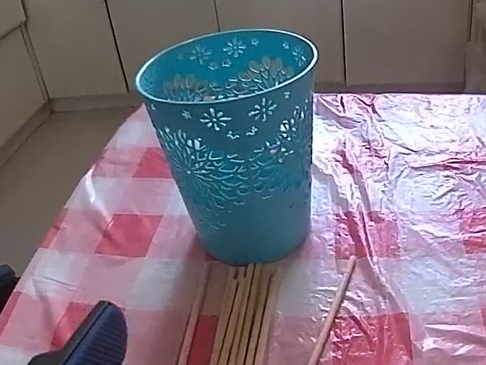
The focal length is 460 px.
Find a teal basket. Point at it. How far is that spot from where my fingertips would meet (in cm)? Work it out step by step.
Where the fingertips would meet: at (316, 304), depth ≈ 12.9 cm
Teal basket: at (215, 115), depth ≈ 27.1 cm
Forward = object depth − fingertip depth = 27.1 − 12.9 = 14.2 cm
Right of the fingertips ≈ -6.0 cm
Down from the fingertips ≈ -7.5 cm
Straight-line distance = √(forward² + right² + down²) = √(14.2² + (-6.0)² + (-7.5)²) = 17.1 cm
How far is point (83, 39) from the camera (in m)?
1.348
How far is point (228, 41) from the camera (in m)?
0.369
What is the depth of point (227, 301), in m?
0.338
